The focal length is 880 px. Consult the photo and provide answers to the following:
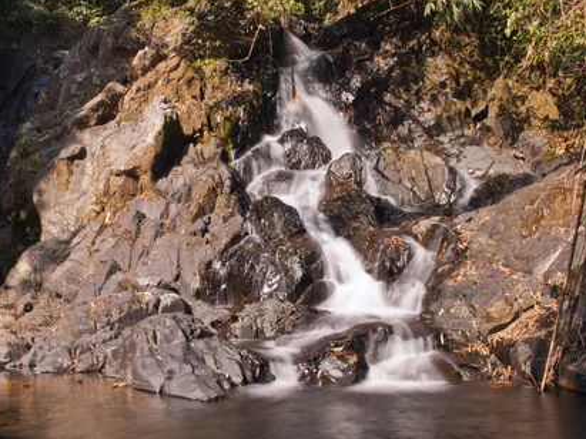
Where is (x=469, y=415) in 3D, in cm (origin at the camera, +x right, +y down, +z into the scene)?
(221, 245, 1111)

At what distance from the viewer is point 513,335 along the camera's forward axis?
1352 centimetres

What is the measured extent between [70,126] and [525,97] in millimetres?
10794

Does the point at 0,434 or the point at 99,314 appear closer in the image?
the point at 0,434

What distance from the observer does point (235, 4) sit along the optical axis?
21346 millimetres

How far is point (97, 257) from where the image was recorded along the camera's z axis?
661 inches

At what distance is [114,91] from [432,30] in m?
8.46

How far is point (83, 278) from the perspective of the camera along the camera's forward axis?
16424 mm

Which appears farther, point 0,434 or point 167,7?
point 167,7

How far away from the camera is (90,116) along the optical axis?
67.7 ft

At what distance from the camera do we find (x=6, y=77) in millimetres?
26697

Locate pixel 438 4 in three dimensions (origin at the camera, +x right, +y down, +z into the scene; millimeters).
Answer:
(3187, -4710, 19515)

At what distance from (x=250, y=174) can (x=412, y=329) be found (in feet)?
22.8

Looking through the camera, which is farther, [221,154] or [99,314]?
[221,154]

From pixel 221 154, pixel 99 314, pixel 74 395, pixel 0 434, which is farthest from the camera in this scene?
pixel 221 154

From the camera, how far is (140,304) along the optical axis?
1485 centimetres

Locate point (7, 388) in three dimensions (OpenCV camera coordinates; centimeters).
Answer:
(-415, 246, 1266)

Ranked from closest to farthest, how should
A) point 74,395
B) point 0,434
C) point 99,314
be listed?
point 0,434, point 74,395, point 99,314

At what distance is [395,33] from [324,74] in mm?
2452

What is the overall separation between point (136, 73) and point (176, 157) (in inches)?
124

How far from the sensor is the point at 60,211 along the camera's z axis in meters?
18.9

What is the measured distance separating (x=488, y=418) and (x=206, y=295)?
659 centimetres

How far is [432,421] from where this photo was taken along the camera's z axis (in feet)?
35.7
